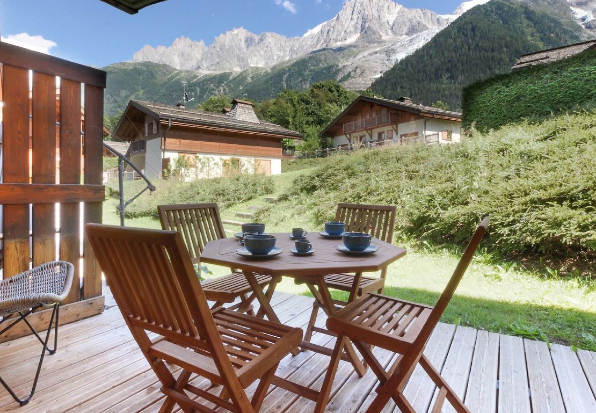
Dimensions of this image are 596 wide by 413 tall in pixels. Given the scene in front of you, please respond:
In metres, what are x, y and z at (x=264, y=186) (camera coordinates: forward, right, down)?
(10.08, -0.97, -0.63)

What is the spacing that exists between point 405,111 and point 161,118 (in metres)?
13.0

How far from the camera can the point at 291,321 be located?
255 centimetres

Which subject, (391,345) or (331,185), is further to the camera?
(331,185)

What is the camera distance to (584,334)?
7.74ft

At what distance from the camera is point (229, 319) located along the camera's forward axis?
5.10 feet

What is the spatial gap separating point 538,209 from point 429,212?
4.70 feet

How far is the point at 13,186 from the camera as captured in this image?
2.19 metres

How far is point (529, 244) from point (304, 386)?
12.4 ft

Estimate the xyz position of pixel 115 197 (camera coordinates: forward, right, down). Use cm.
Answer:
(1248, -658, -35)

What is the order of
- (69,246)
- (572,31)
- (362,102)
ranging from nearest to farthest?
(69,246) < (362,102) < (572,31)

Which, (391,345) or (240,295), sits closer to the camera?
(391,345)

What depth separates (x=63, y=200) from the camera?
2430mm

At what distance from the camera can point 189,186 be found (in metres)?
11.0

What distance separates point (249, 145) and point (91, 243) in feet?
58.3

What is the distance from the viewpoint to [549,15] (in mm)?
43064

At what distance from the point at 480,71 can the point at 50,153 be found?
36.9 metres

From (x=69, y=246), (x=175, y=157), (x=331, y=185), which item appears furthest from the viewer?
(x=175, y=157)

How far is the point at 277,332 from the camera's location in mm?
1402

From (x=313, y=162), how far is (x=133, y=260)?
669 inches

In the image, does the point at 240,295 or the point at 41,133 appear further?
the point at 41,133

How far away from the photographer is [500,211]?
13.5ft

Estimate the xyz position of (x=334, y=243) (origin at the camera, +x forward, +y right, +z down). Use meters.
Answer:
(1.98, 0.22, 0.22)
